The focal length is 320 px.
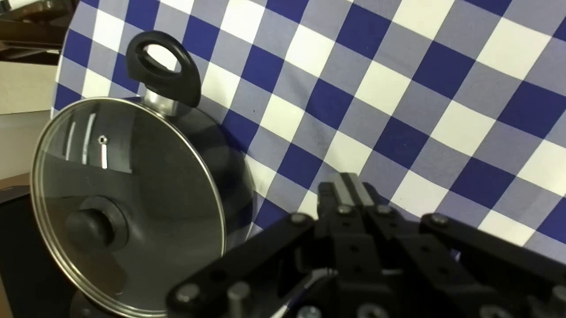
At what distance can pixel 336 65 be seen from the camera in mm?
355

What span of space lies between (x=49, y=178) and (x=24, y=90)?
161.9 cm

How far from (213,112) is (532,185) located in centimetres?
35.9

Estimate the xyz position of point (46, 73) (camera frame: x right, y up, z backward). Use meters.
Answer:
(-1.120, 0.411, -1.541)

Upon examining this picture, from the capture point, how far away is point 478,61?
31.2 centimetres

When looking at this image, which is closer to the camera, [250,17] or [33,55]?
[250,17]

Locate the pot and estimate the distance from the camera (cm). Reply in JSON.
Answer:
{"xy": [146, 199], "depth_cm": 33.4}

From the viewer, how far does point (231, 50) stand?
1.286ft

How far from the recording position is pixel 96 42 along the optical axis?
455 millimetres

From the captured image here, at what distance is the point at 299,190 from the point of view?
0.40 meters

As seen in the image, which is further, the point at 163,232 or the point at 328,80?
the point at 328,80

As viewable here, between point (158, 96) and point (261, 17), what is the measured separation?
14.9 cm

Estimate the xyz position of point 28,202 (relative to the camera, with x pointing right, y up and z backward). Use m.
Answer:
(-0.591, -0.099, -0.756)

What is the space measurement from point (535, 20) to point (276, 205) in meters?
0.32

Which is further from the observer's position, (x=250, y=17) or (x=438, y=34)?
(x=250, y=17)

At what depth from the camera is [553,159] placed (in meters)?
0.31

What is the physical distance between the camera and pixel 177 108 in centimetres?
33.2

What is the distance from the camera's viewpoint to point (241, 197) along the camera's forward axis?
0.37m
